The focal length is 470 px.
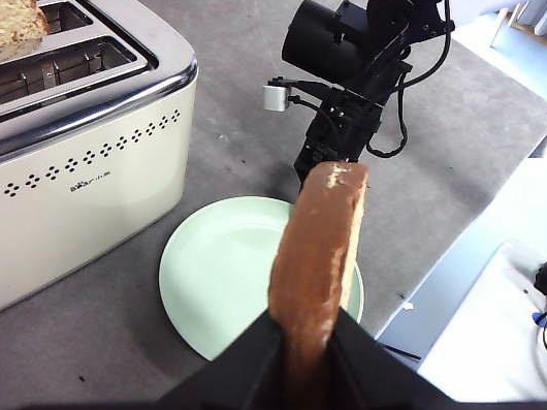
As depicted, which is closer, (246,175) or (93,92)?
(93,92)

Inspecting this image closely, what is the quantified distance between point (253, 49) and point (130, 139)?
0.454 m

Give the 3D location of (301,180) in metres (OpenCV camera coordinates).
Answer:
(0.033, -0.029, 0.546)

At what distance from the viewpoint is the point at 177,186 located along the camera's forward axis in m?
0.474

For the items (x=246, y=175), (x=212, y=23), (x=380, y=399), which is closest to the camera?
(x=380, y=399)

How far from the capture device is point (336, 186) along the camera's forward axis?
0.120m

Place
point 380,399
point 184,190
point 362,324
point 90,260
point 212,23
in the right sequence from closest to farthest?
point 380,399 → point 90,260 → point 362,324 → point 184,190 → point 212,23

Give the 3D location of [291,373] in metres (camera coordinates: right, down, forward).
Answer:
(0.004, 0.037, 0.103)

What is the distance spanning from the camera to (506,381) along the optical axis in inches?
18.23

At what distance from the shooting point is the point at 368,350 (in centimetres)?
9.5

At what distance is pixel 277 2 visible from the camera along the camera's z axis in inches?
34.95

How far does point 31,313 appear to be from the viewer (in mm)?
411

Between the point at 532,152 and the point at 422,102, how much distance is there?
0.203 m

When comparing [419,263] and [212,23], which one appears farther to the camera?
[212,23]

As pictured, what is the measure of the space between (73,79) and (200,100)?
27.6cm

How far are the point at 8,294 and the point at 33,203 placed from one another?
3.96 inches

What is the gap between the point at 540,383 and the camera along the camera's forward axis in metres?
0.469

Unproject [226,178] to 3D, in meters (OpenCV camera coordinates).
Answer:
(-0.056, -0.032, 0.564)

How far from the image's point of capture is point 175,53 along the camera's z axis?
387 millimetres

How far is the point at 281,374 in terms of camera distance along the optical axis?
0.108 meters

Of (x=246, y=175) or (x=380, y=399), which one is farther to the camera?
(x=246, y=175)

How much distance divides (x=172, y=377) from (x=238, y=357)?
1.105 ft

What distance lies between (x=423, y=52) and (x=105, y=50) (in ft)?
2.269
